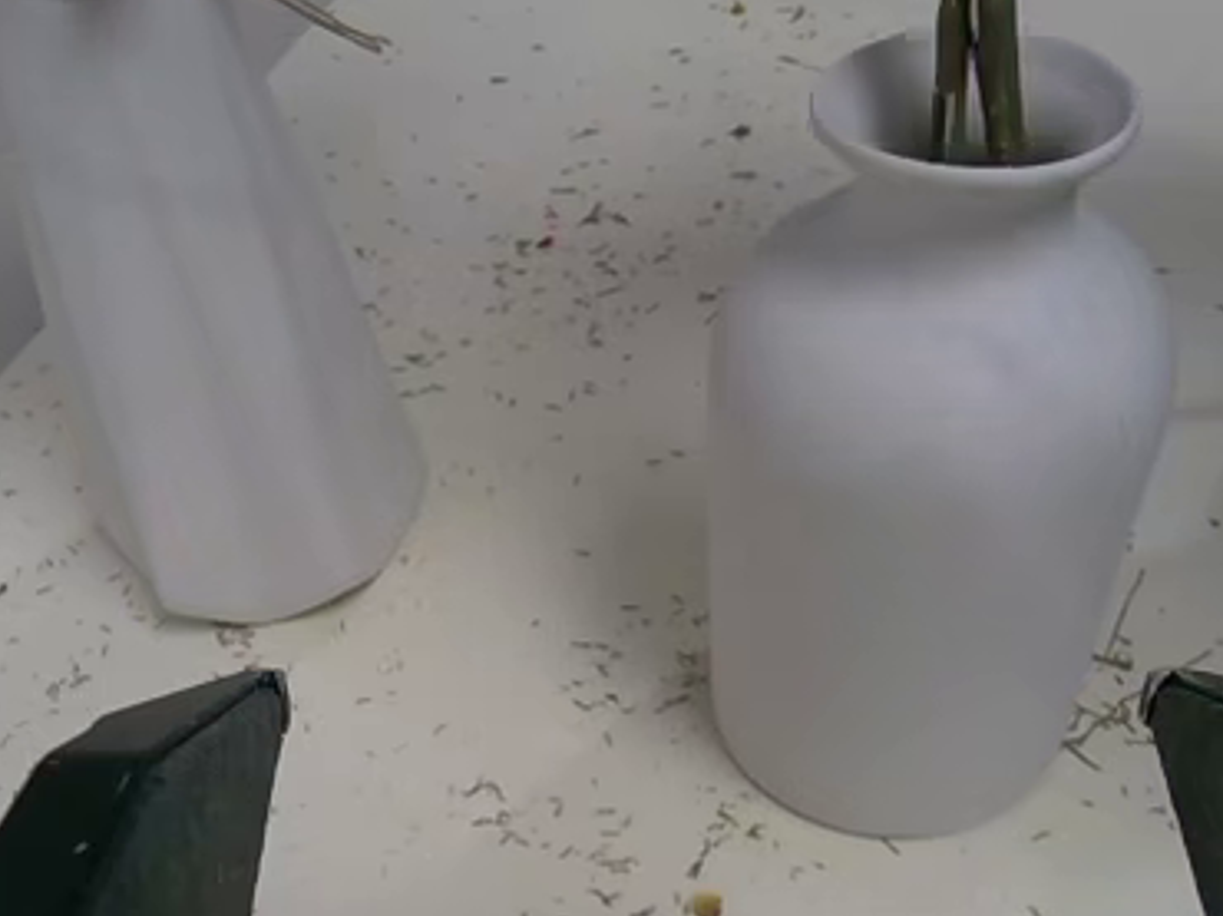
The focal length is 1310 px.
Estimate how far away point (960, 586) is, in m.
0.19
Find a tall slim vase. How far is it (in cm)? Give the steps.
Pixel: (190, 322)
Edge pixels: (49, 324), (338, 242)
Size in pixels = √((338 − 49)² + (324 − 242)²) = 300 px
Physical size ≈ 5.6 cm
Depth = focal length × physical size / size in pixels = 1310 × 5.6 / 300 = 24.5 cm
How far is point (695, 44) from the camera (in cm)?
48.5
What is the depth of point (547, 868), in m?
0.24
